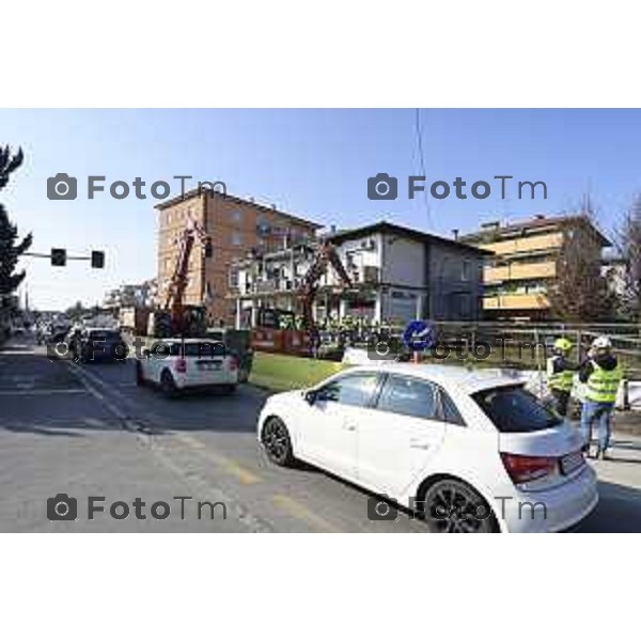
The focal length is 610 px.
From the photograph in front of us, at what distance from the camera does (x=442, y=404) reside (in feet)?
18.1

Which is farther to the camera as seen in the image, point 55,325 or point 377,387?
point 55,325

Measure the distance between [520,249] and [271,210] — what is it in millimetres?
30658

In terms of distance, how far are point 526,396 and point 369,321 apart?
3037cm

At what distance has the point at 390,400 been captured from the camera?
602 cm

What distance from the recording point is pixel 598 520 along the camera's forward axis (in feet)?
19.5

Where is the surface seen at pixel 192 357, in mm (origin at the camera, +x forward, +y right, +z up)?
(13578, -2862, -826)

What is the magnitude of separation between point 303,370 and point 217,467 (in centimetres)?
845

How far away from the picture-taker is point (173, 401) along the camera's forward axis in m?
13.2

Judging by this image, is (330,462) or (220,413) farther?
(220,413)

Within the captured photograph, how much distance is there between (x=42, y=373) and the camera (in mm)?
20359

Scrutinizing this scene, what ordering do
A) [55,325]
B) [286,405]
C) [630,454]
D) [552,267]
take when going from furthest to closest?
[55,325] → [552,267] → [630,454] → [286,405]

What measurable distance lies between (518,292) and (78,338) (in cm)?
3343

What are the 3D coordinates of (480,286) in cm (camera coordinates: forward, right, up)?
(4384, 1156, 244)

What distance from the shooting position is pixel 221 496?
637 cm

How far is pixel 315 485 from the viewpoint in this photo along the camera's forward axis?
22.2 ft

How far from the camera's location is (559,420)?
18.7ft

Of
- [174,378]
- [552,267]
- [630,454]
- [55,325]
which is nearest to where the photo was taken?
[630,454]

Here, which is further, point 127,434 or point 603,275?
point 603,275

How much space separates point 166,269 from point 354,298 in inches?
1420

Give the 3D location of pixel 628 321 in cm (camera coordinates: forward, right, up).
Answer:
(2977, 1515, -3)

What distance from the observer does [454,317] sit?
4059 cm

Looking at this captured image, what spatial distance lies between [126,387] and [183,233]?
46.4ft
